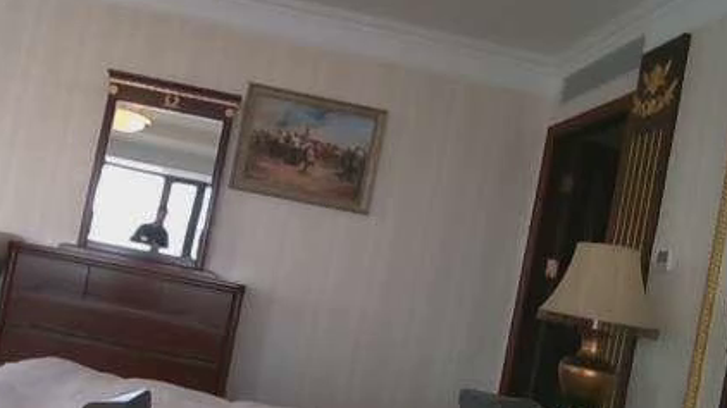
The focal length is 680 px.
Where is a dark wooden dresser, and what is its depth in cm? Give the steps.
Pixel: (119, 315)
Edges: (0, 300), (235, 334)
Apparent span = sqrt((235 - 0)^2 + (334 - 300)^2) = 237 px
Actual span: about 109.8 cm
Distance = focal length * actual span / apparent span = 680 * 109.8 / 237 = 315.0 cm
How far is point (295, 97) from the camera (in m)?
3.68
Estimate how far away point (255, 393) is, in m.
3.64
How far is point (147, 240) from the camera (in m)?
3.60
